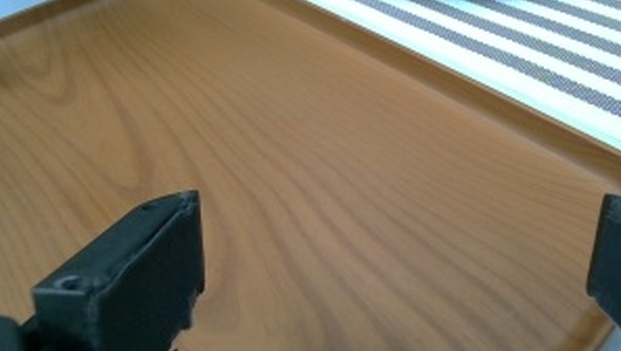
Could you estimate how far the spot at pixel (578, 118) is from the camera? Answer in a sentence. It's about 20.1cm away.
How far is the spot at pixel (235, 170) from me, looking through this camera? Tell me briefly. Approximately 20.6cm.
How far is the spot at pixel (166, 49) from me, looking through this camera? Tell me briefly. Around 28.7cm.
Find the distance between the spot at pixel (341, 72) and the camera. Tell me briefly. Somewhere near 24.4cm.
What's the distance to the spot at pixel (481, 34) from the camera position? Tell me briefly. Maybe 25.7cm.
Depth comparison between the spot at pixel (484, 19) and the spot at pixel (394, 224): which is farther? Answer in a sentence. That's the spot at pixel (484, 19).
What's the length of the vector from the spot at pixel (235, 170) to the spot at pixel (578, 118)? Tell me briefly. About 15.9cm.
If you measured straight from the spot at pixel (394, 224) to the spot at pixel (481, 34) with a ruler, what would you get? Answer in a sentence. It comes to 14.8cm.
